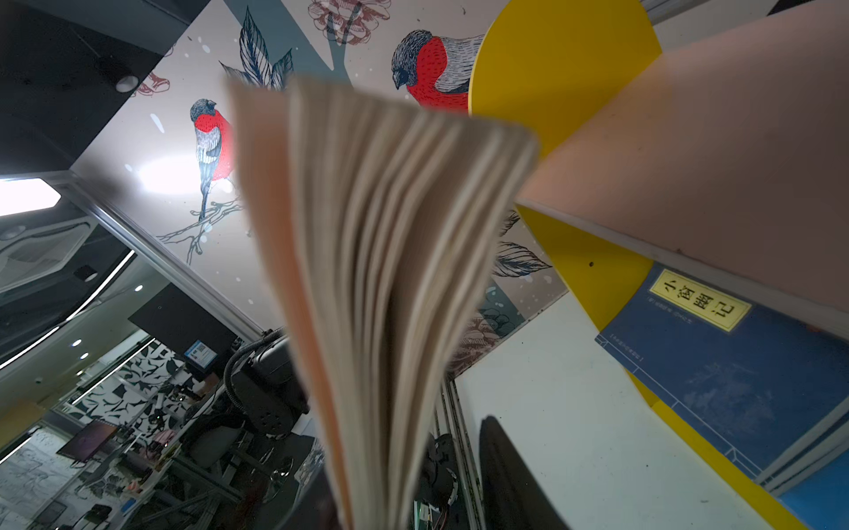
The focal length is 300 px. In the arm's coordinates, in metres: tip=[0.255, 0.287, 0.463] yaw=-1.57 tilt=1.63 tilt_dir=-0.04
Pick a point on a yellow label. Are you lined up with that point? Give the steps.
Yellow label: pixel (723, 310)
Spot straight below the gripper: (498, 509)
Gap right in the picture ≈ 0.199 m
Gap up in the picture ≈ 0.187 m
Picture right, in the arm's axes = (cos(yaw), sin(yaw)) = (cos(-1.57), sin(-1.57)) = (0.001, -1.000)
Picture up, in the arm's axes = (-sin(yaw), cos(yaw)) = (1.000, 0.001)
Move = gap right × picture right + gap up × picture up = 0.199 × (0.001, -1.000) + 0.187 × (1.000, 0.001) = (0.187, -0.199) m
New position = tip + move = (0.255, 0.287) + (0.187, -0.199) = (0.442, 0.088) m
Distance to move = √(0.187² + (-0.199)²) = 0.273 m
Lined up (within 0.02 m)? 0.273 ≥ 0.02, so no
